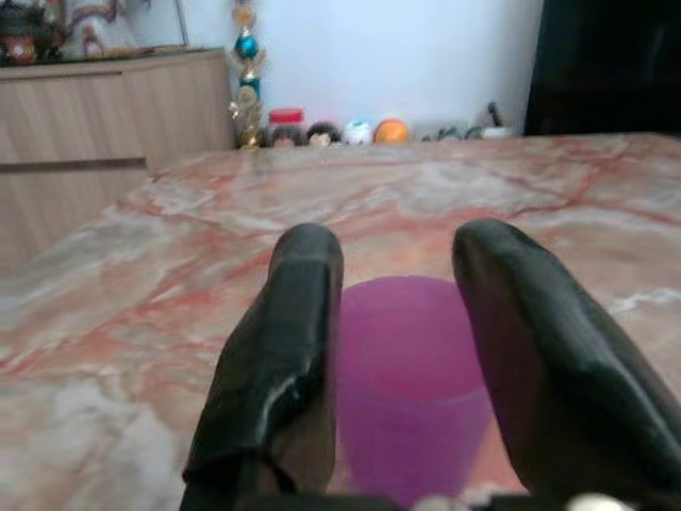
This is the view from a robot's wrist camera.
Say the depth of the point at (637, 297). 12.1 inches
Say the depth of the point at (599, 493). 2.6 inches
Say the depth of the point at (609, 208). 17.9 inches
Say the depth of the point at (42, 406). 9.7 inches
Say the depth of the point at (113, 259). 16.4 inches
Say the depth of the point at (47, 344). 11.8 inches
